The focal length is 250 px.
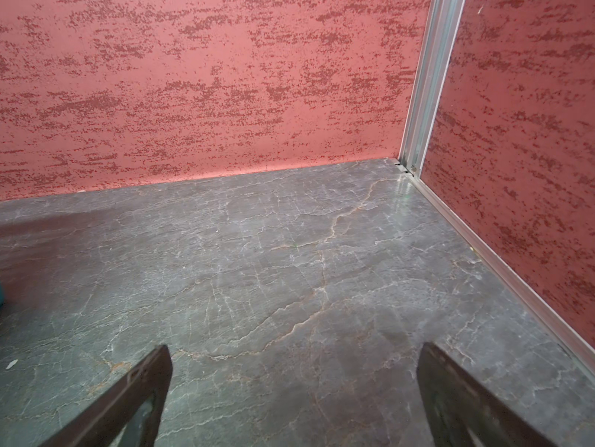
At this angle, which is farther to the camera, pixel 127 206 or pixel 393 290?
pixel 127 206

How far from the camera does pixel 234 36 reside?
34.9cm

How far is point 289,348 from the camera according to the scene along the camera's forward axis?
0.697 ft

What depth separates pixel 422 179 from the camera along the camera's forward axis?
484 mm

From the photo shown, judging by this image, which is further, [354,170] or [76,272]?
[354,170]

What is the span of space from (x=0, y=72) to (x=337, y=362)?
0.55 metres

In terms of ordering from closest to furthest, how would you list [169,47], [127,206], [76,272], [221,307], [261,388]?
[261,388] < [221,307] < [76,272] < [169,47] < [127,206]

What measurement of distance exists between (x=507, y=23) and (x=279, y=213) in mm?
337

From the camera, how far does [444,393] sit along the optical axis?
0.08 meters

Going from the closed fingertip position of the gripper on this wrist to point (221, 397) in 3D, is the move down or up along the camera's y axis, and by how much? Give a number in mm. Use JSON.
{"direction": "down", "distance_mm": 71}

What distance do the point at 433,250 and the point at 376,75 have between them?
0.913 ft

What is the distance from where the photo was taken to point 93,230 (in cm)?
34.4

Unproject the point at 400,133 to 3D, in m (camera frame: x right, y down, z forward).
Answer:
(0.192, -0.156, 0.470)

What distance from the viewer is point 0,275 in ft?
0.95

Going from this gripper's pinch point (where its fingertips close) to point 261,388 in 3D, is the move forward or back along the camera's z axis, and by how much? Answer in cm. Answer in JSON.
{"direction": "forward", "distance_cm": 9.4}

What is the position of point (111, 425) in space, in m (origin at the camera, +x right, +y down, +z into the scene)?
(-0.049, 0.050, 0.065)

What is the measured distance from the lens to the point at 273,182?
411mm

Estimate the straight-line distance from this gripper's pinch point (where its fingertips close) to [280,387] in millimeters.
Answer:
116

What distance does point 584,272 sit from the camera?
0.817 ft

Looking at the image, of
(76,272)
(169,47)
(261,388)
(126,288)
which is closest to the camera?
(261,388)

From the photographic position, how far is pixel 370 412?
0.580ft

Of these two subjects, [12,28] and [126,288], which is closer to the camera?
[126,288]

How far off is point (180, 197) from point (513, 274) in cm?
46.9

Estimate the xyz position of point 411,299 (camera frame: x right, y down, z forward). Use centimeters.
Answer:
(10.8, 6.7, 24.2)

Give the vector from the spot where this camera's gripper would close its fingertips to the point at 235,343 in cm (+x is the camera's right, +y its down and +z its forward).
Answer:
(-5.1, 4.7, 12.1)

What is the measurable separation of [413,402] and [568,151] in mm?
264

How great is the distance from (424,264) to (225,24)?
0.38 m
